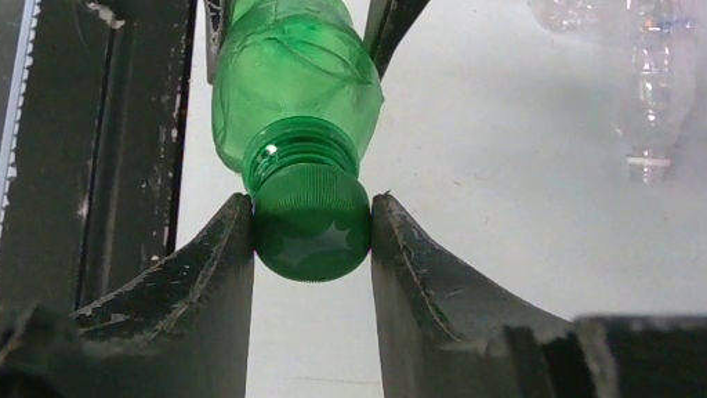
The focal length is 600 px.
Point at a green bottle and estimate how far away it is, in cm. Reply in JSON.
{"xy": [296, 83], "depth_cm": 17.8}
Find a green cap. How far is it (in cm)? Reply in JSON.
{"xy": [312, 209], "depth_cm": 13.7}
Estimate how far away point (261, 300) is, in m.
0.444
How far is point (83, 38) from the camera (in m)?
0.472
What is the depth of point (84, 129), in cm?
45.5
